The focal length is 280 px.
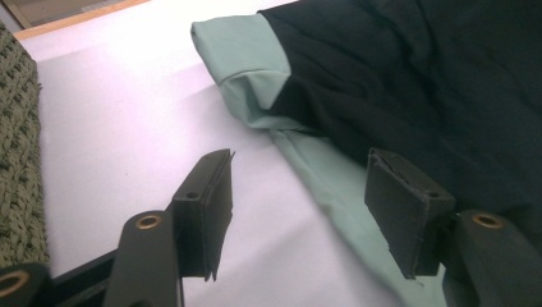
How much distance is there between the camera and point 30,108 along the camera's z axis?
211 millimetres

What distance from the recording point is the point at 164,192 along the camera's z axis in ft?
0.55

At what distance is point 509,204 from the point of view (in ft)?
0.40

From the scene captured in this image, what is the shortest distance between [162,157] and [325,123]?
108mm

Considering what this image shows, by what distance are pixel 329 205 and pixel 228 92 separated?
0.09m

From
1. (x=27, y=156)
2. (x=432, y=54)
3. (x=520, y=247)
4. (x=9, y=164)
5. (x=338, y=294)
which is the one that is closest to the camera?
(x=520, y=247)

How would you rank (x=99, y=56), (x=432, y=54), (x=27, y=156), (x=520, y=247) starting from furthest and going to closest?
1. (x=99, y=56)
2. (x=432, y=54)
3. (x=27, y=156)
4. (x=520, y=247)

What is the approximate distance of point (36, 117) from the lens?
21.3 cm

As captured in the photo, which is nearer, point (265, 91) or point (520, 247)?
point (520, 247)

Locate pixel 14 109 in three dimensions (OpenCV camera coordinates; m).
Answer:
(-0.175, -0.030, 0.187)

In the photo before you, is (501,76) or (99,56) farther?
(99,56)

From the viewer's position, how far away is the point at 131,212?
160mm

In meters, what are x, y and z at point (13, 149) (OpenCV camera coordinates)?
(-0.154, -0.003, 0.164)

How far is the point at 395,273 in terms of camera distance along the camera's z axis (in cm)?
12.5

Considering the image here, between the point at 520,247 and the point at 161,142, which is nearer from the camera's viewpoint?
the point at 520,247

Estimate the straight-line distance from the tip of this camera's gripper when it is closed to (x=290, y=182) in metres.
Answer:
0.05

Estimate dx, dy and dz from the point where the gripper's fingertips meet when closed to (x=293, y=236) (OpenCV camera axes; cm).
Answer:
(0.2, 3.5, 3.0)

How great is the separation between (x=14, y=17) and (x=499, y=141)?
1.50 metres

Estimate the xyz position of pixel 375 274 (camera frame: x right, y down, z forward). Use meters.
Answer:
(0.048, 0.056, 0.127)

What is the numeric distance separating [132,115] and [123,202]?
80mm

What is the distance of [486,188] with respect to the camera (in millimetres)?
134

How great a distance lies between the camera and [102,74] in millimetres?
256

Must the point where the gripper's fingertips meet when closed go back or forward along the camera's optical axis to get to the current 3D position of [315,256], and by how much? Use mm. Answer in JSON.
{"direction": "forward", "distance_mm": 23}

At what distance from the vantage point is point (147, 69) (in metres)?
0.26

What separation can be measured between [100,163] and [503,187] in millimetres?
236

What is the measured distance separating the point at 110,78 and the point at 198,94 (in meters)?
0.09

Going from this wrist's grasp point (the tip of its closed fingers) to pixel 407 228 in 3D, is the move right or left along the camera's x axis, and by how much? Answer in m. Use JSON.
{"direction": "right", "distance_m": 0.027}
